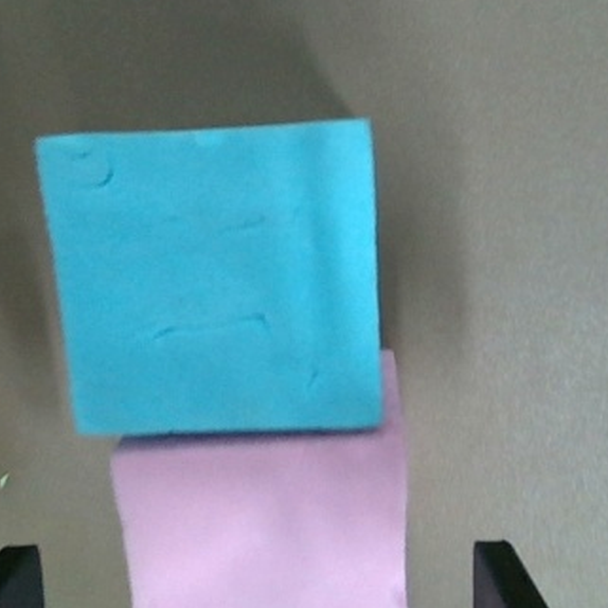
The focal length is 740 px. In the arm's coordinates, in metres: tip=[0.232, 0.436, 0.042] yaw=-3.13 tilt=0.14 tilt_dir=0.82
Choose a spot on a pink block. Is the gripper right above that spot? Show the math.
Pink block: at (264, 576)
Where the gripper would land: (259, 552)
Offset right in the image ≈ 0.003 m
Offset up in the image ≈ 0.003 m
Image right, in the arm's axes = (cos(yaw), sin(yaw)) = (cos(-3.13), sin(-3.13)) = (-1.000, -0.012)
Image up, in the arm's axes = (-sin(yaw), cos(yaw)) = (0.012, -1.000)
Move = offset right * image right + offset up * image up = 0.003 * (-1.000, -0.012) + 0.003 * (0.012, -1.000) = (-0.003, -0.003) m
New position = tip + move = (0.232, 0.436) + (-0.003, -0.003) = (0.229, 0.433) m
Length of the move = sqrt((-0.003)^2 + (-0.003)^2) = 0.004 m
Lined up (within 0.02 m)? 0.004 < 0.02, so yes
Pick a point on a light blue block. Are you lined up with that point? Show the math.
Light blue block: at (213, 271)
Where the gripper would land: (259, 552)
Offset right in the image ≈ -0.005 m
Offset up in the image ≈ 0.067 m
Image right, in the arm's axes = (cos(yaw), sin(yaw)) = (cos(-3.13), sin(-3.13)) = (-1.000, -0.012)
Image up, in the arm's axes = (-sin(yaw), cos(yaw)) = (0.012, -1.000)
Move = offset right * image right + offset up * image up = -0.005 * (-1.000, -0.012) + 0.067 * (0.012, -1.000) = (0.006, -0.067) m
New position = tip + move = (0.232, 0.436) + (0.006, -0.067) = (0.238, 0.369) m
Length of the move = sqrt(0.006^2 + (-0.067)^2) = 0.067 m
Lined up (within 0.02 m)? 0.067 >= 0.02, so no
